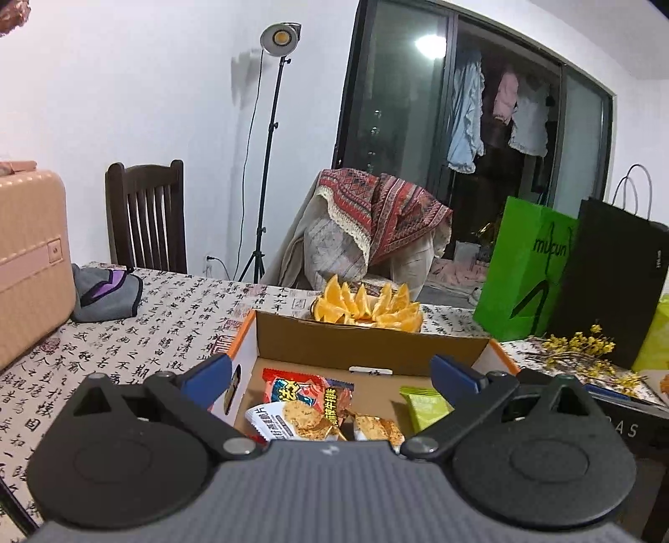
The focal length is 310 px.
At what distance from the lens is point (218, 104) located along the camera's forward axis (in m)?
1.27

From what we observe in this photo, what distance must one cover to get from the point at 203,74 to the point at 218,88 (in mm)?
198

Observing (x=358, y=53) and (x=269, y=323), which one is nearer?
(x=269, y=323)

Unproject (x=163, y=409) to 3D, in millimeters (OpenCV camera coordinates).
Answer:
(-47, 37, 73)

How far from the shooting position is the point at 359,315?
51.7 centimetres

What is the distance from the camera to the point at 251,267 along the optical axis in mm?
1787

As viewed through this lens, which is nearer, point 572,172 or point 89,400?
point 89,400

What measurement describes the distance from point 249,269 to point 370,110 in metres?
1.24

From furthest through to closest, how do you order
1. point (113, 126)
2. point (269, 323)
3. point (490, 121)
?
point (490, 121) → point (113, 126) → point (269, 323)

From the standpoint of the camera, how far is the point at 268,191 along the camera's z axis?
5.356 ft

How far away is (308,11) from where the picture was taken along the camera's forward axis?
137.0 centimetres

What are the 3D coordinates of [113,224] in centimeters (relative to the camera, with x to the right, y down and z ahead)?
(-56.5, -13.9, 65.7)

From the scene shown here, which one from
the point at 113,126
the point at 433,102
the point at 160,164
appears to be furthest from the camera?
the point at 433,102

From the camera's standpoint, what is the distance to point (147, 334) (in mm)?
397

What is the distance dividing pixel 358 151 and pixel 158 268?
4.662ft

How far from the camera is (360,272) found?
1.06 m

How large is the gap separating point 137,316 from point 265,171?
4.201ft

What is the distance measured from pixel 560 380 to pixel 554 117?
133.10 inches

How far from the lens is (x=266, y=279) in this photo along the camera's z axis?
146.7 centimetres

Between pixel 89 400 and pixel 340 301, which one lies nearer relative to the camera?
pixel 89 400

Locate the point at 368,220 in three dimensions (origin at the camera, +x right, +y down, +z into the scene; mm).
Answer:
(128, -204, 1084)

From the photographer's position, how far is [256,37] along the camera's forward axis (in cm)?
138.3

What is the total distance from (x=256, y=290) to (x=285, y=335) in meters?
0.24
